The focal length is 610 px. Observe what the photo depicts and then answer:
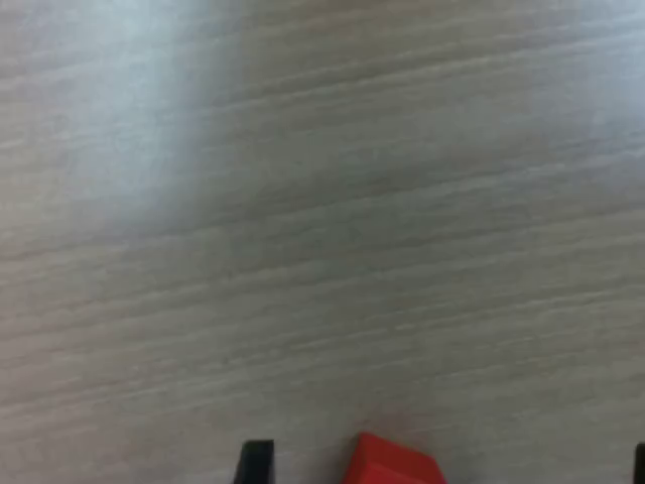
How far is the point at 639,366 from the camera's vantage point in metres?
0.197

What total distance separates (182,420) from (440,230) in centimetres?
10.3

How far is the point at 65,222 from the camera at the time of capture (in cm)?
19.7

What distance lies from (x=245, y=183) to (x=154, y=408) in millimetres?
78

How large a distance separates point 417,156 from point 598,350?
8.4 centimetres

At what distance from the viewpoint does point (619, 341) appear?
0.646ft

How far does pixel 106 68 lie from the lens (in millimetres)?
195

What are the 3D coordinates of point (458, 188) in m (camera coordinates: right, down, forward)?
(0.043, -0.018, 0.195)

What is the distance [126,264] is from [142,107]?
0.050 m

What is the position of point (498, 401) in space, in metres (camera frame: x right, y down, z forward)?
(0.056, 0.050, 0.198)

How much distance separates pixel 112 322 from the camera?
0.651 ft

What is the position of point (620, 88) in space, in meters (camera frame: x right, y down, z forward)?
(0.093, -0.048, 0.193)

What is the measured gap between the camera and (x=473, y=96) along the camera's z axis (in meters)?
0.194

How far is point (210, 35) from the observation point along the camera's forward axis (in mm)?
194

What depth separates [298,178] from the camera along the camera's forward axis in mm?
196

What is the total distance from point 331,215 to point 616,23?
4.17 inches

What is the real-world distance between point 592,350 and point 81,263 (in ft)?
0.540

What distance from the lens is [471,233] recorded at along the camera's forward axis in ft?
0.642
